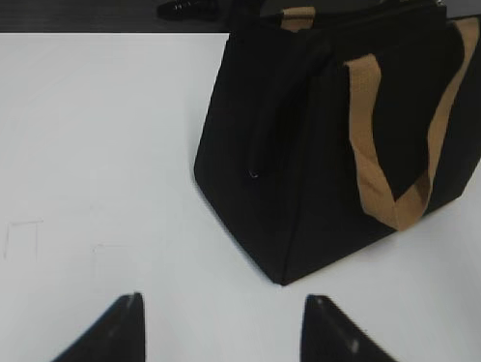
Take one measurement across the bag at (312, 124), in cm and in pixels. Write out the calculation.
Physical span ≈ 23.8 cm
Edge pixels: (211, 98), (475, 166)
Apparent span = √((475 − 211)² + (166 − 98)²) = 273 px
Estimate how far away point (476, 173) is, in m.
0.49
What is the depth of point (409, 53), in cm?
30.0
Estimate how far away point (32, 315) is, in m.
0.37
